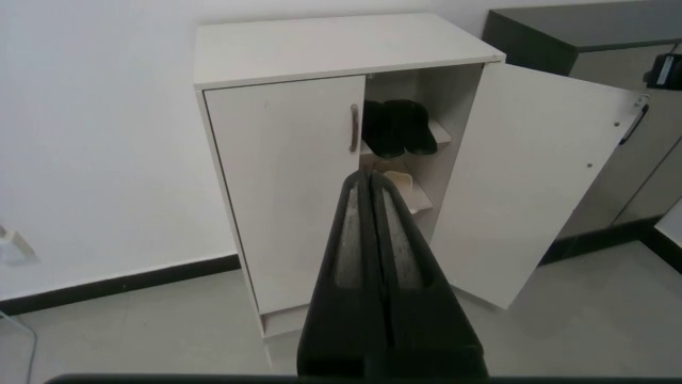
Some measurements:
For this image, determine the depth of the spot at (269,339). Use inches. 37.8 inches
Between the spot at (529,281) and the spot at (165,351), which is at greater depth? the spot at (529,281)
Using depth, how far is the spot at (165,351) from the spot at (588,265) (inches)? 52.7 inches
The spot at (500,180) is it farther from camera than the spot at (588,265)? Return a boolean. false
From the camera's point of view, which is nearer: the spot at (629,240) or the spot at (493,95)? the spot at (493,95)
